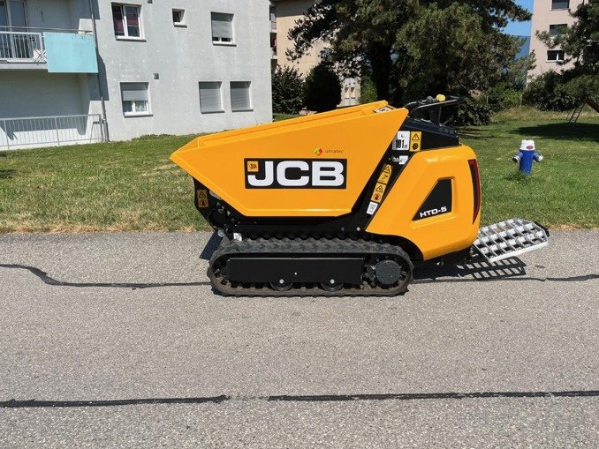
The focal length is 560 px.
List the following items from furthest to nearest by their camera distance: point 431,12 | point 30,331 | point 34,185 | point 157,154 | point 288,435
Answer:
point 431,12
point 157,154
point 34,185
point 30,331
point 288,435

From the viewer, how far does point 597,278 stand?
5123mm

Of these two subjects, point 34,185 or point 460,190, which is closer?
point 460,190

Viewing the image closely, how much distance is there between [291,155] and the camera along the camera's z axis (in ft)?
14.8

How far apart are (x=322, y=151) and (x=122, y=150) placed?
1409 cm

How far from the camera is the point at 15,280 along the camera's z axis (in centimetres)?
524

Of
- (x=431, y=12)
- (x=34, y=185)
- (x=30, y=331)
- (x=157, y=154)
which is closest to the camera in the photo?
(x=30, y=331)

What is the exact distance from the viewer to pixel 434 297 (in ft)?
15.4

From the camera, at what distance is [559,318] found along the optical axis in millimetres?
4269

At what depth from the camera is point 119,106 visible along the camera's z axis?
22388 millimetres

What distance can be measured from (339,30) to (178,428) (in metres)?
22.1

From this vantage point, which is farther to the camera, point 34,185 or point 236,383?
point 34,185

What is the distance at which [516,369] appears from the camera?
3.51m

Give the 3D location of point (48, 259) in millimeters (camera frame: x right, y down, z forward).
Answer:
(-2580, 362, 5826)

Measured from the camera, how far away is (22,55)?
19.6 metres

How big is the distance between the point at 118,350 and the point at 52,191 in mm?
6298

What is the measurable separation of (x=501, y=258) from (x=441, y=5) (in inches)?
686

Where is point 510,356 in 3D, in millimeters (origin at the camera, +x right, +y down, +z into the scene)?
(1389, 873, 3674)

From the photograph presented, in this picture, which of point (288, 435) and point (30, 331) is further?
point (30, 331)

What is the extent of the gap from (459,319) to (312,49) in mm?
46477

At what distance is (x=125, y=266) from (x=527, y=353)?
12.4 feet

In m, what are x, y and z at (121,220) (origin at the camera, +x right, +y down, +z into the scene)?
(-2.27, -0.05, 7.22)

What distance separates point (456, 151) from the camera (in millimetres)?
4711
